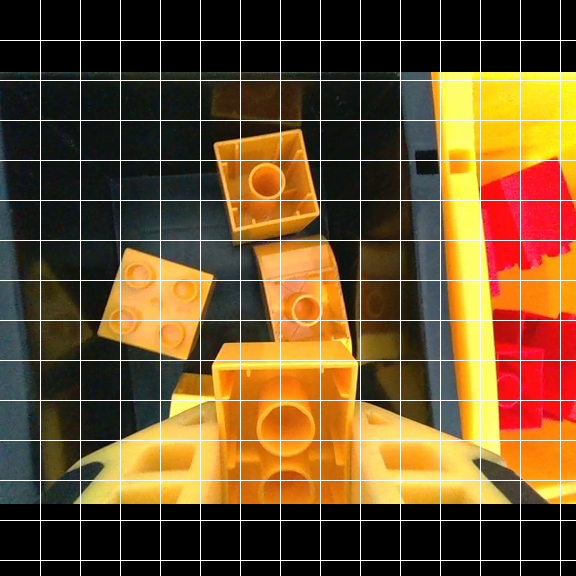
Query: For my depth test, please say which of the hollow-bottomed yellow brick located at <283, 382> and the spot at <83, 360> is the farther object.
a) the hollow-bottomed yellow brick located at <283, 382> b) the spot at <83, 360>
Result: b)
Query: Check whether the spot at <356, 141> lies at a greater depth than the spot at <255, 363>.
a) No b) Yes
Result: b)
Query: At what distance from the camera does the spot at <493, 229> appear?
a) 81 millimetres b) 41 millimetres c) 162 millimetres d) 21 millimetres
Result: c)
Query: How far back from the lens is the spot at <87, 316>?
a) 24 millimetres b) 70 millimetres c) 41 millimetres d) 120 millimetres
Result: d)
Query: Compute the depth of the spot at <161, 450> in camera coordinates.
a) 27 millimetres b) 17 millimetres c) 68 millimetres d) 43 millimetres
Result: c)
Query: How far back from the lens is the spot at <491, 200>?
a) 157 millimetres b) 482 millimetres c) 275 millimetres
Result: a)
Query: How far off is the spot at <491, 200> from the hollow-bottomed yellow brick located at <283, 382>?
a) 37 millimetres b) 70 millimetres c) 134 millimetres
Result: c)
